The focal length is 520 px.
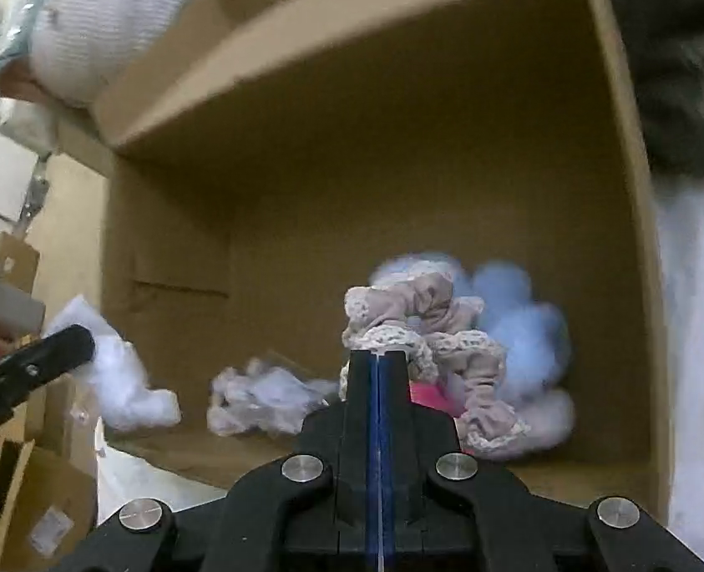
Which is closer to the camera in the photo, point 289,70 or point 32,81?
point 289,70

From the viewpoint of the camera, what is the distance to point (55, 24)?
46.9cm

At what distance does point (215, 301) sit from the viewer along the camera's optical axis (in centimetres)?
35.0

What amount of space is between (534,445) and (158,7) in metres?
0.53

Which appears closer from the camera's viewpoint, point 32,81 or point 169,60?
point 169,60

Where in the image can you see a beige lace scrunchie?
(430, 341)

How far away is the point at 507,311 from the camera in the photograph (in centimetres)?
21.5

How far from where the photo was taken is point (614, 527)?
0.06 meters

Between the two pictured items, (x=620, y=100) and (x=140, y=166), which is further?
(x=140, y=166)

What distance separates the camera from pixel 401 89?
0.23 metres

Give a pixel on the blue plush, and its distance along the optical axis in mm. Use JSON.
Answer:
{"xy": [517, 325], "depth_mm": 198}

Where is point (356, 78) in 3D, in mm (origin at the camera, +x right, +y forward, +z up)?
(1, 216, 92)

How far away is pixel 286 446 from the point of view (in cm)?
27.0

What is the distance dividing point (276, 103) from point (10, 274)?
215.6cm

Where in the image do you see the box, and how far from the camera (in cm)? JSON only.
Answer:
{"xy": [382, 127], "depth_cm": 27.1}

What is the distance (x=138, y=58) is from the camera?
30.9 cm

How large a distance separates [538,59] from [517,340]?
0.389 feet

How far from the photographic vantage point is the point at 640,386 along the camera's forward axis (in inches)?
7.84

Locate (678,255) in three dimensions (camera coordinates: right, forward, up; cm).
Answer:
(15.8, 21.3, 1.2)

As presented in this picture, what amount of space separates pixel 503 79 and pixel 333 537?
0.677 feet
